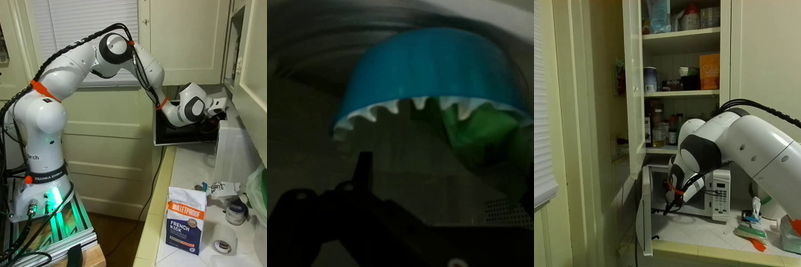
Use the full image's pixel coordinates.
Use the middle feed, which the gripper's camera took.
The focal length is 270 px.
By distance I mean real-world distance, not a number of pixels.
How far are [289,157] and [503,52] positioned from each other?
26.0cm

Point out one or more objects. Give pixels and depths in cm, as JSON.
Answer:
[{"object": "blue bowl", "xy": [435, 66], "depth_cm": 12.6}, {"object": "turntable", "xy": [315, 48], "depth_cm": 17.2}]

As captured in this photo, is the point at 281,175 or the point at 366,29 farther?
the point at 281,175

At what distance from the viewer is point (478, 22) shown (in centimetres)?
15.3

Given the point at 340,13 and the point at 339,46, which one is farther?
the point at 339,46

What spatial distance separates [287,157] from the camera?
1.042ft

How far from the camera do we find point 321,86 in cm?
21.3

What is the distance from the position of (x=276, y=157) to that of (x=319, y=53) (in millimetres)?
182

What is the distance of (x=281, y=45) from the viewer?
169mm

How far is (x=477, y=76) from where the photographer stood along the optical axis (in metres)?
0.13

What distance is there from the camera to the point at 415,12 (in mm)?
145

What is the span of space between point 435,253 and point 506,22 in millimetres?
131

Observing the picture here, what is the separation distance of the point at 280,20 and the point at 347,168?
0.737 ft

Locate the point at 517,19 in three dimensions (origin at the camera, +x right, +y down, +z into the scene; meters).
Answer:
(0.063, -0.062, 0.151)

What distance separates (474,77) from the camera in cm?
12.6

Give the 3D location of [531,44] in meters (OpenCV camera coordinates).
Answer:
(0.079, -0.054, 0.168)

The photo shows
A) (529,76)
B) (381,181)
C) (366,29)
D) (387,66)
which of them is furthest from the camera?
(381,181)

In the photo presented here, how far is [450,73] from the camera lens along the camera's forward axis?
0.410 feet
